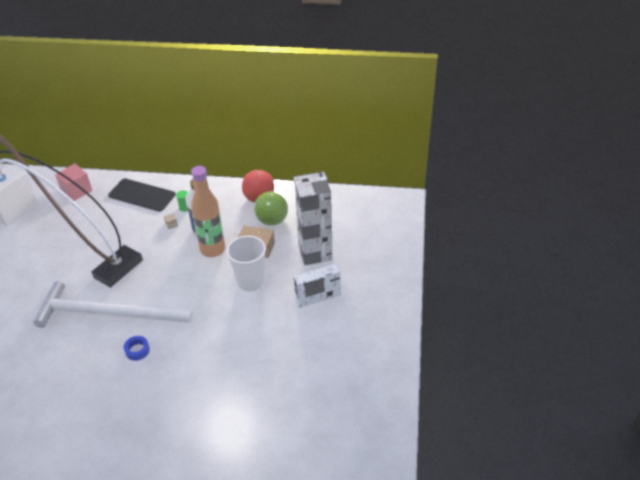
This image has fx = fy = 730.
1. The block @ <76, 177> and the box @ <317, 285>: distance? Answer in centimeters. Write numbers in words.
Seventy centimetres
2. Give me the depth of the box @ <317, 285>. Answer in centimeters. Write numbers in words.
One hundred fifty-three centimetres
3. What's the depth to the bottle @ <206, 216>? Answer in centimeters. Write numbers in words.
One hundred fifty-eight centimetres
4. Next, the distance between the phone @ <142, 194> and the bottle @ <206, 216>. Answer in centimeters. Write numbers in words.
Thirty-two centimetres
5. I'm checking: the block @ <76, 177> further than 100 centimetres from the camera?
Yep
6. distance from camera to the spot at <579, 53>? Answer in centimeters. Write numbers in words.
Three hundred sixty centimetres
